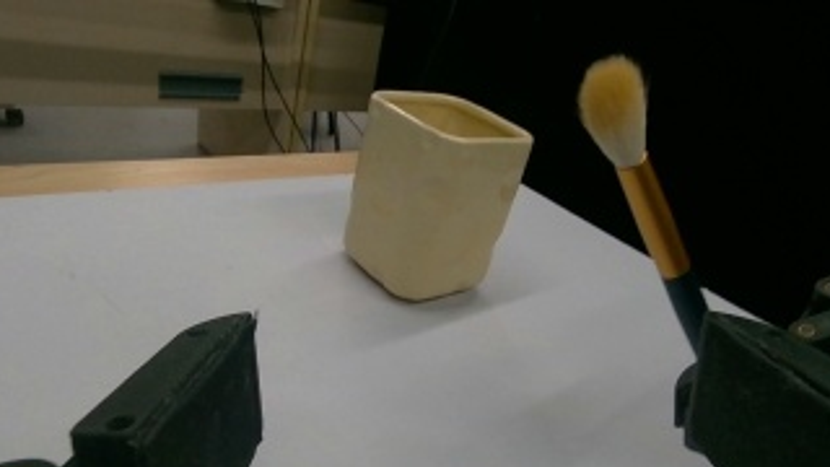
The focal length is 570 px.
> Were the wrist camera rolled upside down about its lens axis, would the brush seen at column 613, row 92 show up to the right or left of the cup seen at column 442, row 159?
Left.
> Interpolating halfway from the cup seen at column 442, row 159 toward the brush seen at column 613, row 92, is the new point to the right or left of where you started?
Right.
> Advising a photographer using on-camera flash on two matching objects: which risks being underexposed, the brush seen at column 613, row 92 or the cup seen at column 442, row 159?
The cup.
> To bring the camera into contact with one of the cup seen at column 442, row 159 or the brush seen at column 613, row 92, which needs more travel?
The cup.
